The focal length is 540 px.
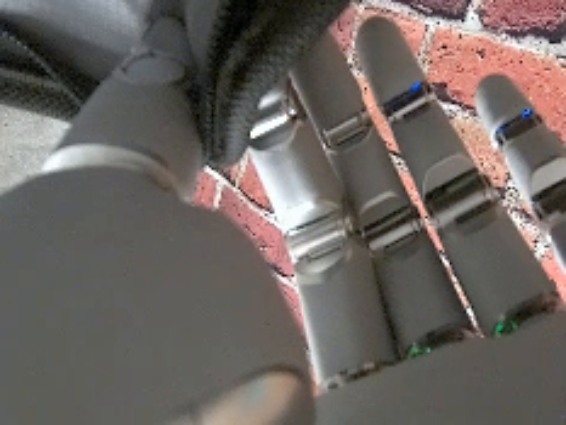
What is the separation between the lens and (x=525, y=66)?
448 mm

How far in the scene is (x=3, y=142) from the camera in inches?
37.79

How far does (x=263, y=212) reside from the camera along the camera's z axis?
741 mm

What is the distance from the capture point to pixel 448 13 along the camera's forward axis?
0.504 metres

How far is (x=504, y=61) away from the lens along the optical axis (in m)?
0.463

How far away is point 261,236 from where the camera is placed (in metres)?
0.748

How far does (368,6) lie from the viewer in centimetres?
58.1
